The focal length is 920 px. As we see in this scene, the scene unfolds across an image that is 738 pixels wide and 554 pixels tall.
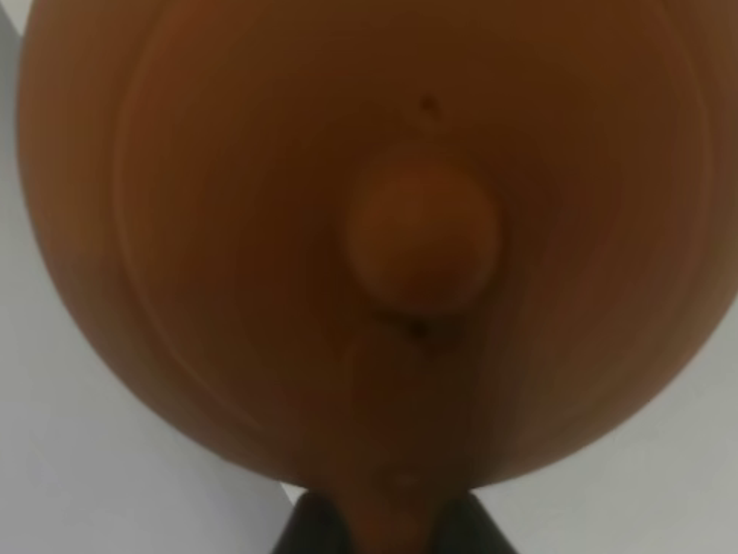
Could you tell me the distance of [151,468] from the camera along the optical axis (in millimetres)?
329

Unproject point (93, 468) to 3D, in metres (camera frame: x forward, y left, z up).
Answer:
(0.323, 0.096, -0.066)

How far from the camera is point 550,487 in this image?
276 mm

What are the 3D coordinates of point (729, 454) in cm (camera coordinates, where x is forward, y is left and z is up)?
(23.8, -9.3, -4.6)

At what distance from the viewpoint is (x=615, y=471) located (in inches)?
10.23

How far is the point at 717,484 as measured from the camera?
24.7 cm

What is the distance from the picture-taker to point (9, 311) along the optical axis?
30.1cm

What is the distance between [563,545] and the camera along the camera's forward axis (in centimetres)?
28.9

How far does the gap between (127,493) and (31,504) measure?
32 millimetres

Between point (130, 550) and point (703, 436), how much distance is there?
0.205 meters

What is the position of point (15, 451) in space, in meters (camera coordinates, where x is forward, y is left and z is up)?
(0.315, 0.119, -0.059)

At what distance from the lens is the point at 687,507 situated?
0.257 m

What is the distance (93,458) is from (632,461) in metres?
0.181

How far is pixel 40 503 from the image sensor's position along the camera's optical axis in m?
0.321

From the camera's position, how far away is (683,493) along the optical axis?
0.254 metres
